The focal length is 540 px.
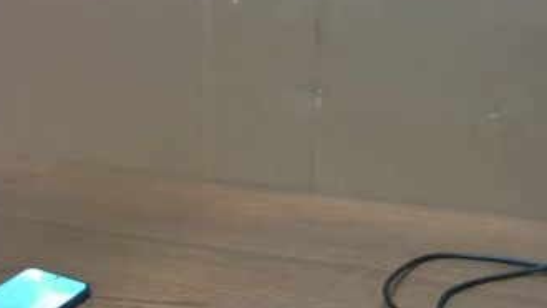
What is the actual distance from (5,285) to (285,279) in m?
0.241

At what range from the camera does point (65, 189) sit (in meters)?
0.682

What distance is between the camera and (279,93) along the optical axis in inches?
25.30

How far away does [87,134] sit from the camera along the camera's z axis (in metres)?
0.751

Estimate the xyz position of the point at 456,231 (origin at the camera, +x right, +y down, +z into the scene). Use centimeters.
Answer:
(19.3, 8.1, 55.5)

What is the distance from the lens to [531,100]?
21.72 inches

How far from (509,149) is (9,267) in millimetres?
517

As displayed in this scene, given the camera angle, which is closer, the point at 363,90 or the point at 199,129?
the point at 363,90

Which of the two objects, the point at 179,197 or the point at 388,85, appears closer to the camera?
the point at 388,85

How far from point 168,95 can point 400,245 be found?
34.8cm

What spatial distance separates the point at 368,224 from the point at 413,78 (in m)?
0.165

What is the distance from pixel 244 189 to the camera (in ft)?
2.210

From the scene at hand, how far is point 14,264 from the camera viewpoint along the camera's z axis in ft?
1.664

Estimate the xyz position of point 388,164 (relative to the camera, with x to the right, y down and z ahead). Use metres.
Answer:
(0.133, 0.013, 0.620)

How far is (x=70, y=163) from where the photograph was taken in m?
0.773

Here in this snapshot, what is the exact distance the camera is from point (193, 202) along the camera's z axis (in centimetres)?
63.7

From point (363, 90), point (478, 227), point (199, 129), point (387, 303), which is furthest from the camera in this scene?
point (199, 129)

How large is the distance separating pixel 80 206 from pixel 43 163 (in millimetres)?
185

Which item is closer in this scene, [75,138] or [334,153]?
[334,153]

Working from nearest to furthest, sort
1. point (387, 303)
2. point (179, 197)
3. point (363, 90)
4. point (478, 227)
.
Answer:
1. point (387, 303)
2. point (478, 227)
3. point (363, 90)
4. point (179, 197)

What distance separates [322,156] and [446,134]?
0.475 ft

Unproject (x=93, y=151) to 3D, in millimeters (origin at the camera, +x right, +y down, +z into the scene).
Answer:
(-248, -2, 754)

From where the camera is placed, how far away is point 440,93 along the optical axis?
0.581 meters
